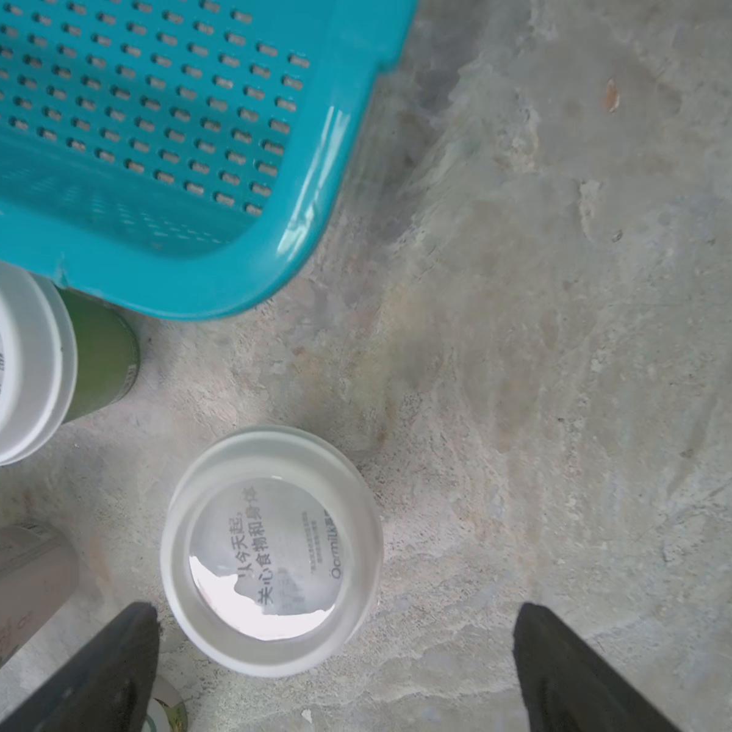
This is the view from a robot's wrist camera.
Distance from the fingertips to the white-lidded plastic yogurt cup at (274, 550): 0.057 meters.
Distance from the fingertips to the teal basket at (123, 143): 0.214 meters.
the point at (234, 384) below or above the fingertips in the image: Above.
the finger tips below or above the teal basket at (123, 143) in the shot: Below.
